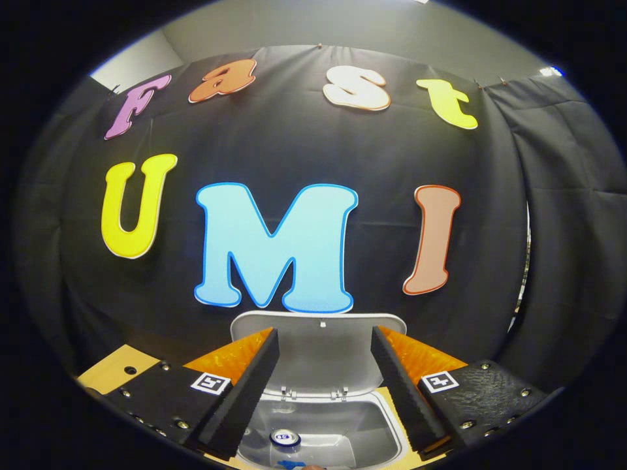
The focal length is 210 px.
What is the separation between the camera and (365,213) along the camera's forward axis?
39.2cm

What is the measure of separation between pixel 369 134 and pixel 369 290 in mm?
385

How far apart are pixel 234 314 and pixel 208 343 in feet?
0.473

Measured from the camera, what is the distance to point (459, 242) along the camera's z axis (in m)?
0.428

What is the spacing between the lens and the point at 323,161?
1.276ft

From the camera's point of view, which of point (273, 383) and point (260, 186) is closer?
point (273, 383)

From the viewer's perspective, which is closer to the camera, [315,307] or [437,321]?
[315,307]

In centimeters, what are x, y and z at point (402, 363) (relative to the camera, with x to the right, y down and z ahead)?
(4.8, 8.0, 8.6)

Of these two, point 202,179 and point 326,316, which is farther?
point 202,179

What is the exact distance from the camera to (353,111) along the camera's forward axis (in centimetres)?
39.6

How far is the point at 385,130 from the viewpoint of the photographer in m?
0.398

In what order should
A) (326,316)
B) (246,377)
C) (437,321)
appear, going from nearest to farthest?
1. (246,377)
2. (326,316)
3. (437,321)

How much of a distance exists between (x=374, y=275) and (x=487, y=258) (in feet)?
1.147

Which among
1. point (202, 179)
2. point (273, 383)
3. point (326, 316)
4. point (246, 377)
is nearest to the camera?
point (246, 377)

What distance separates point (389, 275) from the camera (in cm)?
40.9

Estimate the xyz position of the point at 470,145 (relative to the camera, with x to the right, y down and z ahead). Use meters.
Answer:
(0.430, -0.289, 0.402)

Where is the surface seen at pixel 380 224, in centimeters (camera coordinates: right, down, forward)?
(13.2, -2.3, 39.5)

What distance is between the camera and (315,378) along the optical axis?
7.87 inches

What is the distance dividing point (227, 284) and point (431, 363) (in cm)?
38.3

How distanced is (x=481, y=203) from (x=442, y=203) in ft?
0.507

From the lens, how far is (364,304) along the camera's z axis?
0.408m

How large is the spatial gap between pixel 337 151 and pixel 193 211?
12.97 inches

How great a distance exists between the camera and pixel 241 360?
9.5cm
